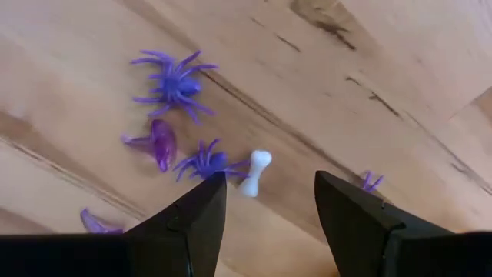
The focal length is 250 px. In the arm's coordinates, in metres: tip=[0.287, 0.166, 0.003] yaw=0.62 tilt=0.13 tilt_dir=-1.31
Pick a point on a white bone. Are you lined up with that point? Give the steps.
White bone: at (256, 172)
Spot straight below the gripper: (274, 168)
Gap right in the picture ≈ -0.008 m
Gap up in the picture ≈ -0.002 m
Picture right, in the arm's axes = (cos(yaw), sin(yaw)) = (cos(0.62), sin(0.62)) = (0.814, 0.581)
Picture up, in the arm's axes = (-sin(yaw), cos(yaw)) = (-0.581, 0.814)
Move = gap right * picture right + gap up * picture up = -0.008 * (0.814, 0.581) + (-0.002) * (-0.581, 0.814) = (-0.005, -0.006) m
New position = tip + move = (0.287, 0.166) + (-0.005, -0.006) = (0.282, 0.160) m
Distance to move = sqrt((-0.005)^2 + (-0.006)^2) = 0.008 m
Lined up (within 0.02 m)? 0.008 < 0.02, so yes
